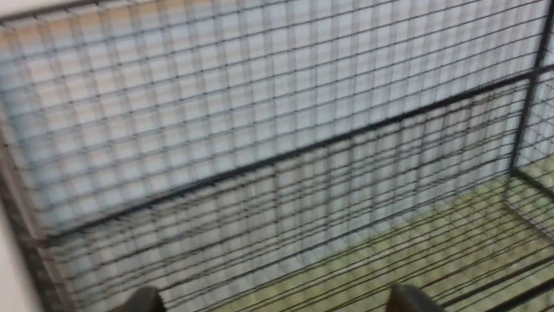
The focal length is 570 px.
Next: point x=522, y=241 or point x=9, y=273, which is closer to the camera?
Point x=9, y=273
What's the depth of point x=380, y=291 in this frame (inches)?
Approximately 16.7 inches
Figure out whether point x=494, y=259 or point x=450, y=302 is nearer the camera.
Point x=450, y=302
Would you say point x=304, y=279 sits under 10 inches away from the camera?
No
